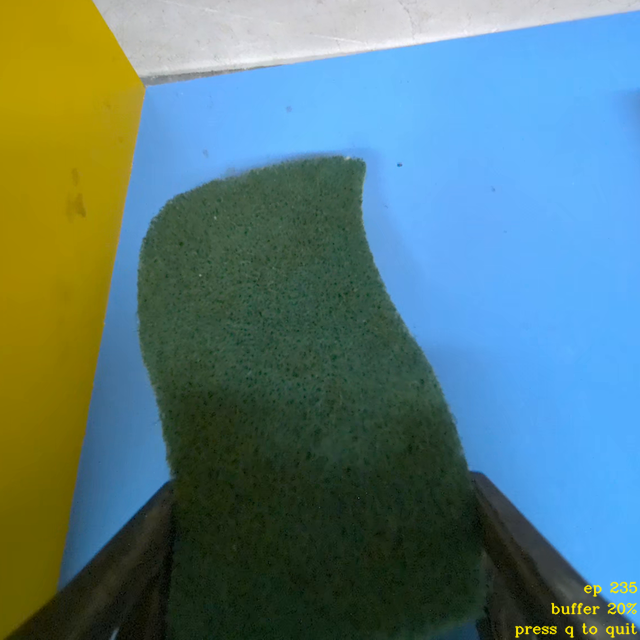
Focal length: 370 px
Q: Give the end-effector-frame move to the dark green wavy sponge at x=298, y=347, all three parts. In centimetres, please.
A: Left 0.6 centimeters, up 3.3 centimeters, forward 1.7 centimeters.
